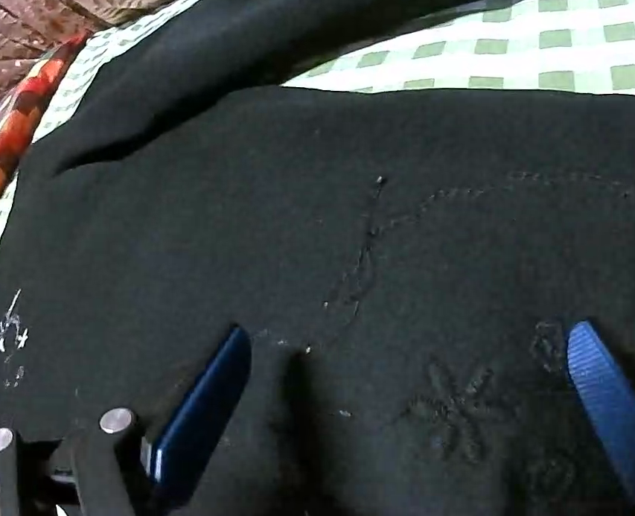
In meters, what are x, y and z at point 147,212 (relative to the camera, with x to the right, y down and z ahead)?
(-0.088, -0.021, 0.222)

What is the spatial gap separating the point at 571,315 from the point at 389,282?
0.175 ft

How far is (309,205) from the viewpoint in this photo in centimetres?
16.5

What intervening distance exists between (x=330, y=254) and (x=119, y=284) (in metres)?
0.12

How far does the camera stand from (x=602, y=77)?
133 millimetres

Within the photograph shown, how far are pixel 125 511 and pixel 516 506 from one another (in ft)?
0.27

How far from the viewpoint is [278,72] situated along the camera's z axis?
0.751 ft

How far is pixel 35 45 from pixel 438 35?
0.82m

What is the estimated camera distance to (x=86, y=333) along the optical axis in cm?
20.7

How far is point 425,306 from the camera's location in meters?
0.12

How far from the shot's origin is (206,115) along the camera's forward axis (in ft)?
0.77

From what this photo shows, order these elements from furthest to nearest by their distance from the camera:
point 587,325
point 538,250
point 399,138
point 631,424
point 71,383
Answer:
1. point 71,383
2. point 399,138
3. point 538,250
4. point 587,325
5. point 631,424

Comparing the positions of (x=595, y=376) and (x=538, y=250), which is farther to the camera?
(x=538, y=250)

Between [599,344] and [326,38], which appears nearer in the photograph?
[599,344]

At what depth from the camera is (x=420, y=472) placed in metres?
0.10

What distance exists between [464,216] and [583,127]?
47mm

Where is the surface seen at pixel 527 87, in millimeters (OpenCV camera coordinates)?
(77, -63, 149)

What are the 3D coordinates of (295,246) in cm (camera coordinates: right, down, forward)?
(-0.8, -0.4, 16.0)

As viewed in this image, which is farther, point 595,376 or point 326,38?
point 326,38

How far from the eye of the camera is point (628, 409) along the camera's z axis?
0.223 feet

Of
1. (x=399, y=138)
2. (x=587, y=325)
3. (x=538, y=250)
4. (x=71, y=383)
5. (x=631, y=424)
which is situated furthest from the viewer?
(x=71, y=383)

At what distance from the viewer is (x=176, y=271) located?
19.0 centimetres

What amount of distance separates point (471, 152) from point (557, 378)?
0.08m
